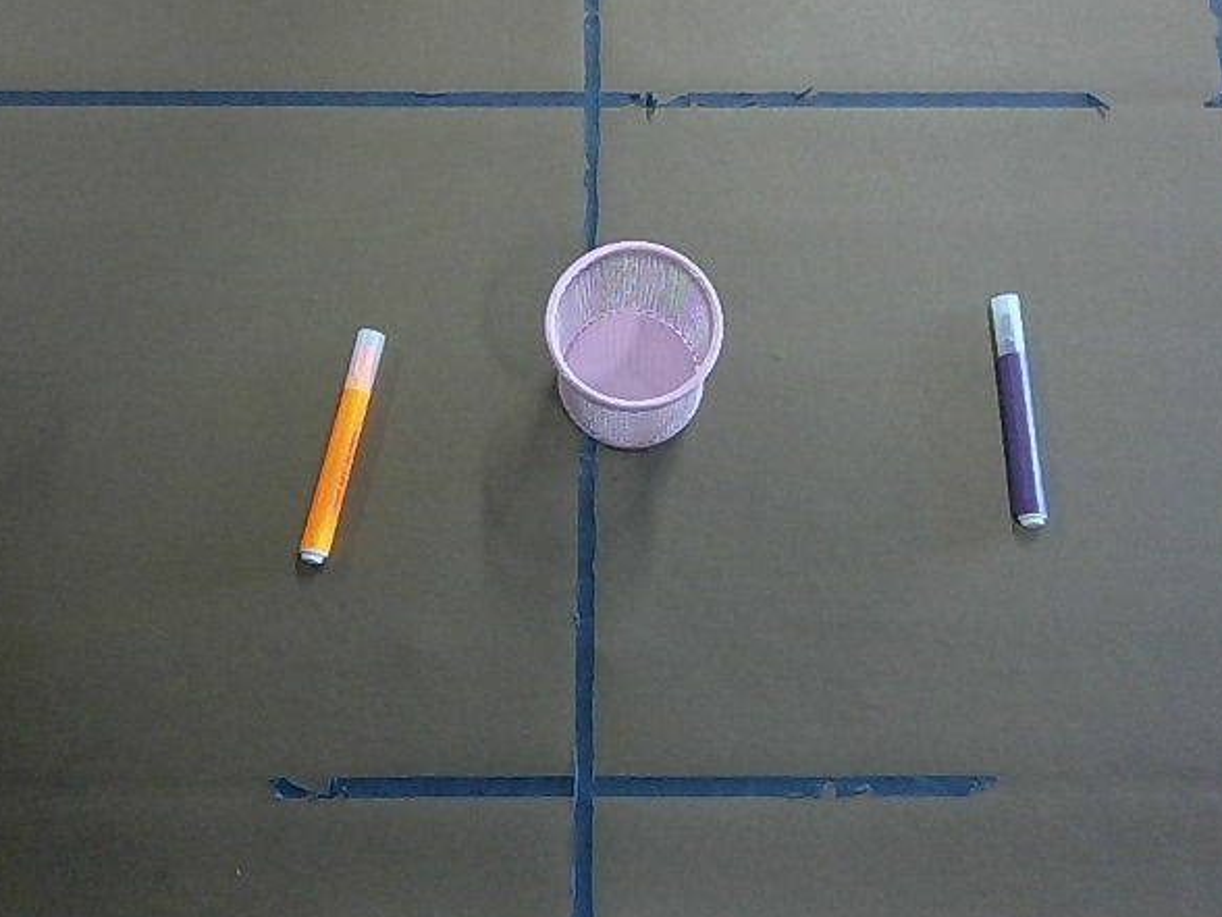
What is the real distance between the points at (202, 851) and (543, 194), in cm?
40.5
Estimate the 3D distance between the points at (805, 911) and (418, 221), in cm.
43.4
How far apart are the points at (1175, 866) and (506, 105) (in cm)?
56.1
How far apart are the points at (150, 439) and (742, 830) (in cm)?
38.8
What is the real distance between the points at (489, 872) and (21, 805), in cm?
24.5
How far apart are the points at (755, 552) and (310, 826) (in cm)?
27.3
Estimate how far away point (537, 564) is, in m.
0.799
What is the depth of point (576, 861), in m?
0.743
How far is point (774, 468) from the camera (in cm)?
81.8
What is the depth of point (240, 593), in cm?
79.1
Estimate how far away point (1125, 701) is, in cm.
77.7
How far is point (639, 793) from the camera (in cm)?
75.8
